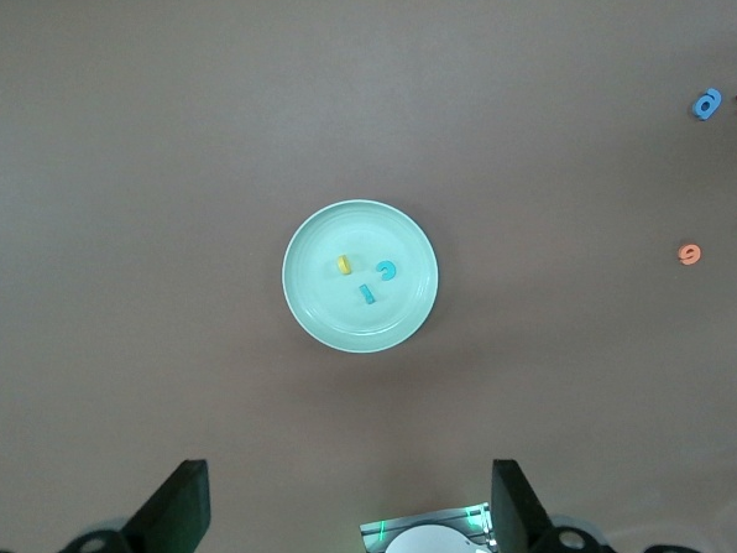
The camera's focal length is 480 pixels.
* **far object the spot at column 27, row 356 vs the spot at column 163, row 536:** spot at column 27, row 356
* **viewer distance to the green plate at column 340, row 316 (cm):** 63.9
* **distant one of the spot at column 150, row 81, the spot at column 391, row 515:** spot at column 391, row 515
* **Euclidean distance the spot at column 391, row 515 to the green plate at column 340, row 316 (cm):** 31.7
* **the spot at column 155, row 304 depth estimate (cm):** 65.5
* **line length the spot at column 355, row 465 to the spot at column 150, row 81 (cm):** 58.0
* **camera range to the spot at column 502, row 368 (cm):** 65.1
